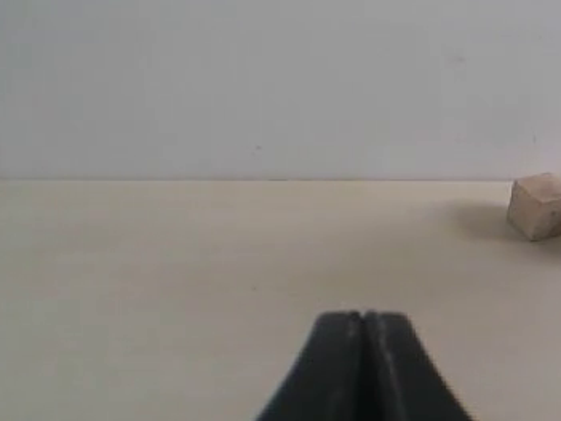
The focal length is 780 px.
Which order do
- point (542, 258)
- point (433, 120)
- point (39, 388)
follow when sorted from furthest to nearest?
point (433, 120) → point (542, 258) → point (39, 388)

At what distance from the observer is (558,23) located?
637 millimetres

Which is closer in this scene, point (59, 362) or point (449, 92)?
point (59, 362)

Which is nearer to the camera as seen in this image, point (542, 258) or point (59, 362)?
point (59, 362)

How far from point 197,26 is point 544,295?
0.350 meters

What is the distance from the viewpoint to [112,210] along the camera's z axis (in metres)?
0.694

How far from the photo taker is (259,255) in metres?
0.642

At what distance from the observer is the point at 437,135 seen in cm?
70.4

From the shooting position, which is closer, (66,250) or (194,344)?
(194,344)

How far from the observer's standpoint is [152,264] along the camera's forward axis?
634 millimetres

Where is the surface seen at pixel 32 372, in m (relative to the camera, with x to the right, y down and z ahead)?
(-0.160, 0.104, 0.544)

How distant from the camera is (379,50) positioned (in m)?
0.654

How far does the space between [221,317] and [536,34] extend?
34.8 cm

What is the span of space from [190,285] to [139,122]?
0.170 m

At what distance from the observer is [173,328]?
0.575 m

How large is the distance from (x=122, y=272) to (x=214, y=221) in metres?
0.092

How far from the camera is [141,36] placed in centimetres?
65.2

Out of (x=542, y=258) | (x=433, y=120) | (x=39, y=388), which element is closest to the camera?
(x=39, y=388)

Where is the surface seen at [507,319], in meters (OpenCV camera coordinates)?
(0.168, 0.081, 0.575)

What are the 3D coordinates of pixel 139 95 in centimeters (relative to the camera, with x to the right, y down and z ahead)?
(-11.9, -9.9, 68.5)

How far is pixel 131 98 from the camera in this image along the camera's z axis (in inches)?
27.03

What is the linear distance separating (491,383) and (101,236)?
13.07 inches

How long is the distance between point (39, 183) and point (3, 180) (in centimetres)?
3.2
